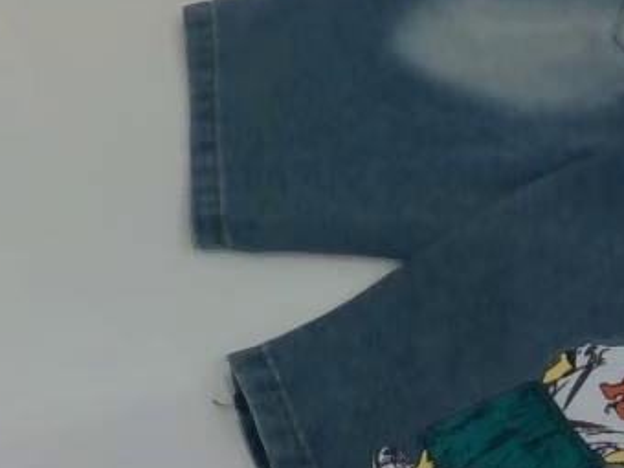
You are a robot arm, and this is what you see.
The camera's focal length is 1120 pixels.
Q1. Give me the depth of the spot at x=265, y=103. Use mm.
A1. approx. 614 millimetres

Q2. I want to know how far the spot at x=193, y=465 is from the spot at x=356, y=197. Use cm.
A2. approx. 16.5 centimetres

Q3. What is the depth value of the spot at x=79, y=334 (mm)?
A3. approx. 523 millimetres

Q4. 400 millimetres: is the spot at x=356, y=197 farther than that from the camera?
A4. yes

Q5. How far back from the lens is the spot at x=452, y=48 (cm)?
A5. approx. 64.1 centimetres

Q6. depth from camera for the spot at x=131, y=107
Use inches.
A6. approx. 24.5 inches

